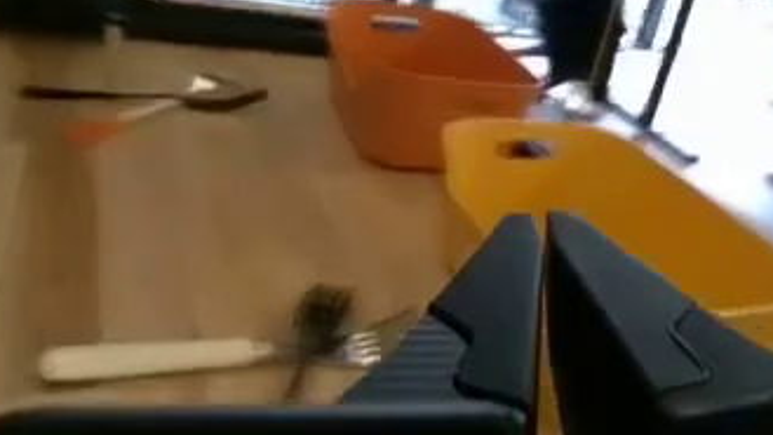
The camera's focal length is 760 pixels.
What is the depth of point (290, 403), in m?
0.331
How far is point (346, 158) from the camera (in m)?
0.576
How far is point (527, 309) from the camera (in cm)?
7.4
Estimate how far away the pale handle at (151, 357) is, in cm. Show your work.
Real size ≈ 9.7 cm
Opposite edges: (38, 366), (275, 349)
Size in the image = √((275 - 38)² + (366 - 349)²) = 238 px
Depth = focal length × real size / size in the image = 760 × 9.7 / 238 = 31.0 cm
